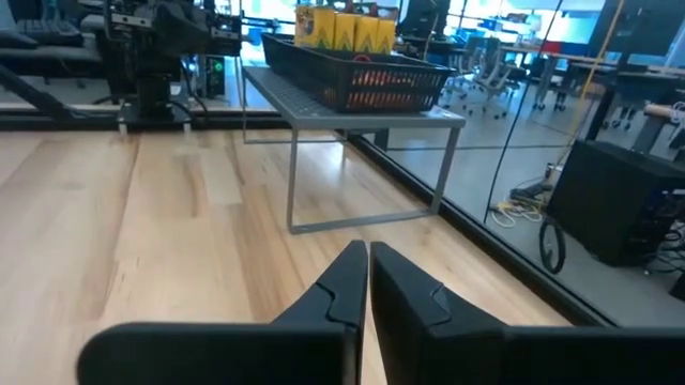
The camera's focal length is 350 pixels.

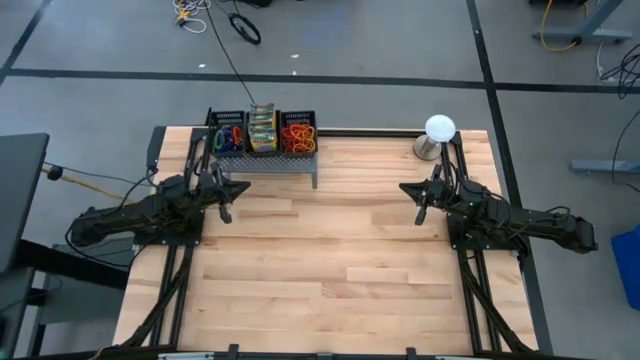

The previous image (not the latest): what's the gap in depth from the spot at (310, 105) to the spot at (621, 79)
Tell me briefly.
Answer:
186.8 cm, approximately.
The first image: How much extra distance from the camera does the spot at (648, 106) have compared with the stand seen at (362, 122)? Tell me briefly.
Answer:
178.0 cm more distance.
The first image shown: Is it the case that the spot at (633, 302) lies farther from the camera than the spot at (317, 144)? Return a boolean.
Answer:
True
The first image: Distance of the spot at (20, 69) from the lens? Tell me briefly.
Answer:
Approximately 88.1 cm.
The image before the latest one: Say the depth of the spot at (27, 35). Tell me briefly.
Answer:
Approximately 89.3 cm.
